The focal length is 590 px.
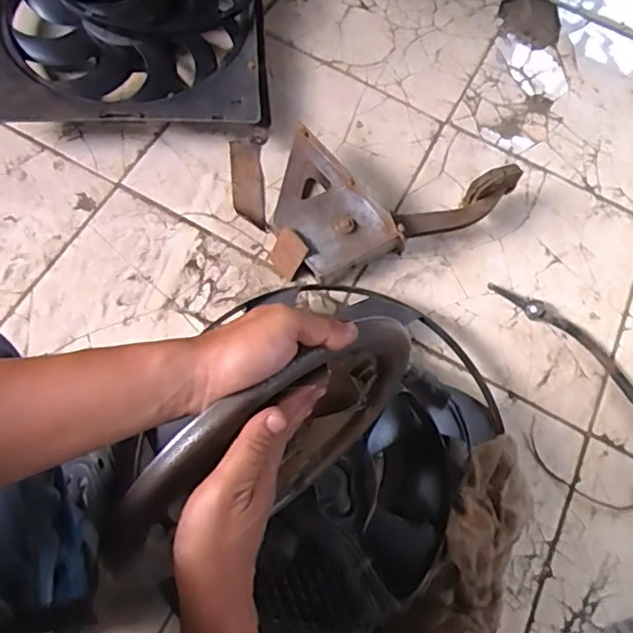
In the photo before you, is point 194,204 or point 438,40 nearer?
point 194,204

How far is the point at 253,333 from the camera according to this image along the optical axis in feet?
1.242

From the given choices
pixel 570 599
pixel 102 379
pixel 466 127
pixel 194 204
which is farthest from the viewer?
pixel 466 127

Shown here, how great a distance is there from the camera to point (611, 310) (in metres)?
0.909

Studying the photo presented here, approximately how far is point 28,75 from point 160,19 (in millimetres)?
214

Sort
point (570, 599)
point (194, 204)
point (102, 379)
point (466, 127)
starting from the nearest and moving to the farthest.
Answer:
point (102, 379) < point (570, 599) < point (194, 204) < point (466, 127)

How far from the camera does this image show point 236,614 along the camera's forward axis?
35.6cm

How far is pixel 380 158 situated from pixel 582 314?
0.409 metres

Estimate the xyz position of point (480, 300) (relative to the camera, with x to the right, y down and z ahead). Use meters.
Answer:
(0.254, -0.027, 0.896)

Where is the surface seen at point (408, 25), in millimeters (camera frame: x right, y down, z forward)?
(174, -550, 1051)

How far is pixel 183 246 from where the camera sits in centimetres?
87.2

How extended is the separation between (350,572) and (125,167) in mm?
642

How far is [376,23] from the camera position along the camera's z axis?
104.6cm

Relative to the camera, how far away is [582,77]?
103.9 cm

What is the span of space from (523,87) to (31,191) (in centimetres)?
85.0

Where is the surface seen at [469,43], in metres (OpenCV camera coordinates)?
(0.289, -0.516, 1.052)

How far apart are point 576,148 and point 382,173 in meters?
0.360

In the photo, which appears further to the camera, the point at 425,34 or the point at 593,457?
the point at 425,34

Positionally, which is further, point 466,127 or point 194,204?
point 466,127

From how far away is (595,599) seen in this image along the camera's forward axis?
779 mm

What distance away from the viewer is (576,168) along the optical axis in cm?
98.6

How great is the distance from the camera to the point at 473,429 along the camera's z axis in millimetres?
777

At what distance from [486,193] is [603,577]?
1.781 ft
